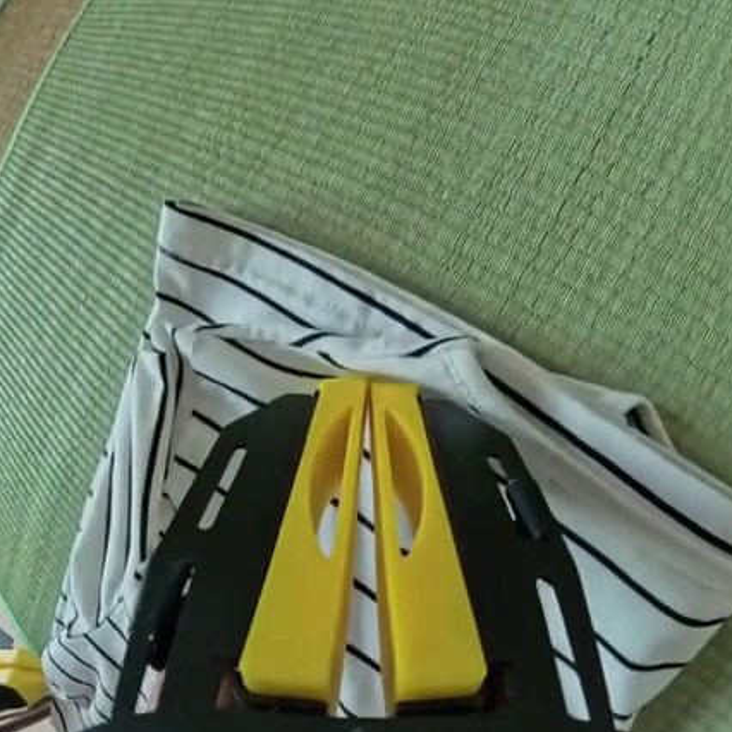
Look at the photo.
Operator: Would the surface at (684, 439) be more than 14 inches from the camera in this shot?
Robot: no
Operator: How far is the surface at (4, 86) from where the picture was taken? Spell it out.
Robot: sixteen inches
Operator: Who's farther from the camera here, the surface at (475, 119) or the surface at (153, 317)?
Robot: the surface at (153, 317)
Operator: distance from camera to the surface at (91, 2)? Spell it out.
Robot: thirteen inches
Operator: Of the surface at (298, 85) and the surface at (683, 396), which lies nearer to the camera?
Robot: the surface at (683, 396)
